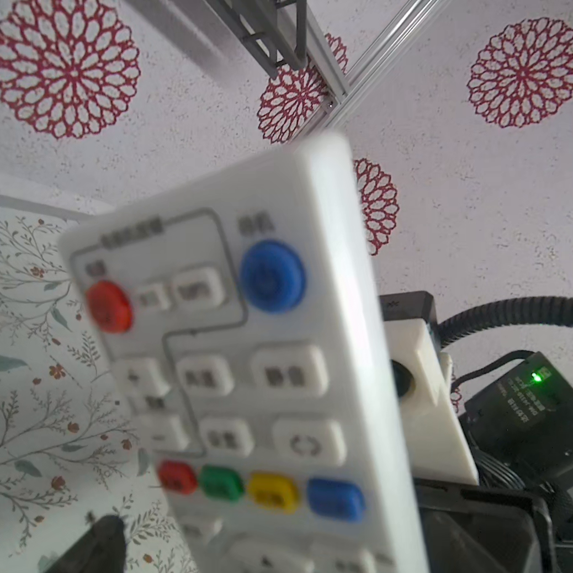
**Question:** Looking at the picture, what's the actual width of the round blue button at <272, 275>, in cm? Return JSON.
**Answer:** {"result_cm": 1.1}

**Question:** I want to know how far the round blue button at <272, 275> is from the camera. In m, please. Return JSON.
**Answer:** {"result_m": 0.058}

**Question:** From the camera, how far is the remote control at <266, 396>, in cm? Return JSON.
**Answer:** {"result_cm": 6.8}

